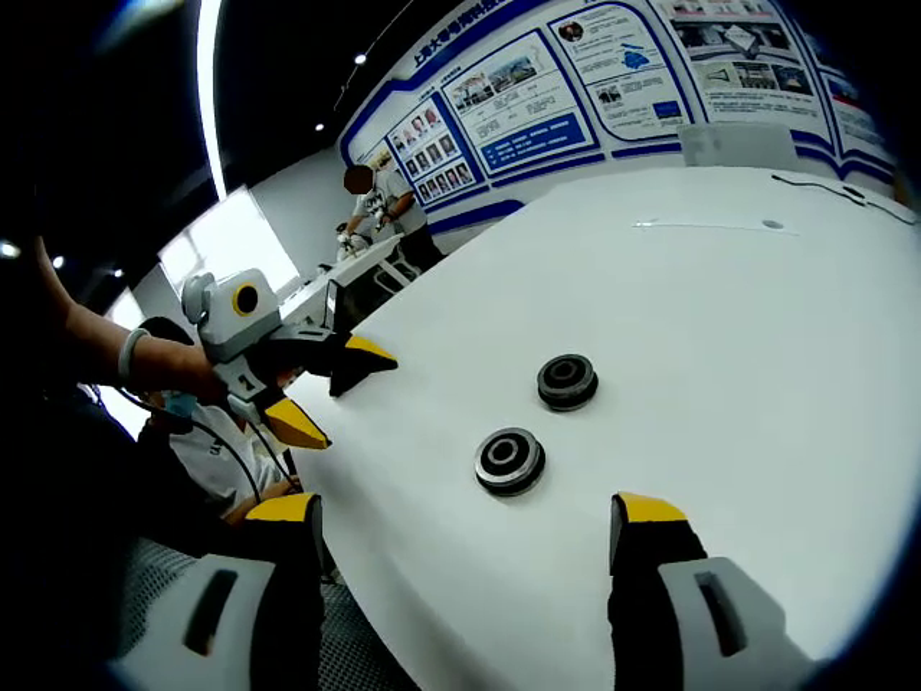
**Question:** To pick up the small round metal wheel located at (510, 459), how wide is it across? Tell me briefly.
**Answer:** 41 mm

**Question:** What's the camera depth reading for the small round metal wheel located at (510, 459)? Tell me briefly.
**Answer:** It's about 170 mm away.

